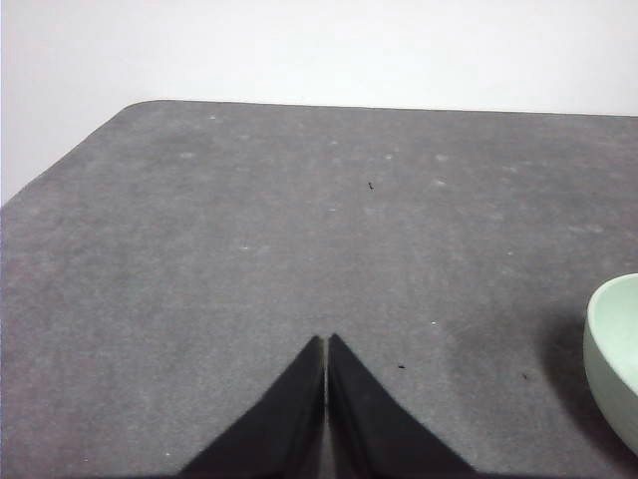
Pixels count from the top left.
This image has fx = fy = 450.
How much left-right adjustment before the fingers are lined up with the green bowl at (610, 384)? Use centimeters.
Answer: right by 13.0 cm
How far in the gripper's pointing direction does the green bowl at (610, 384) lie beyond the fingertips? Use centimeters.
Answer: 6.8 cm
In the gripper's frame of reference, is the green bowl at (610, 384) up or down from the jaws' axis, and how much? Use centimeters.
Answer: down by 6.5 cm
